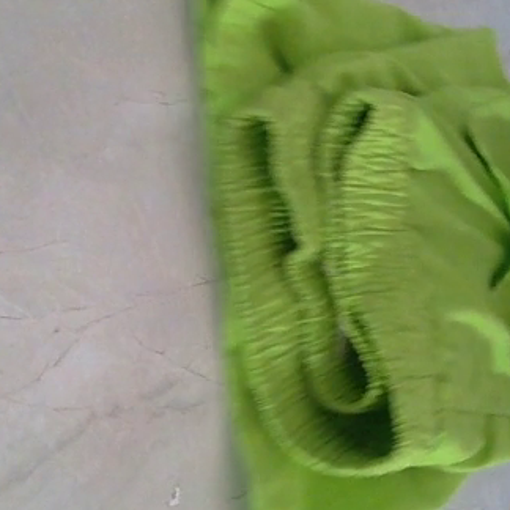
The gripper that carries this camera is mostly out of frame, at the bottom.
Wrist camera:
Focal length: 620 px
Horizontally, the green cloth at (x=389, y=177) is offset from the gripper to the right.
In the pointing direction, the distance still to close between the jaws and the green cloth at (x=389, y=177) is twenty centimetres.
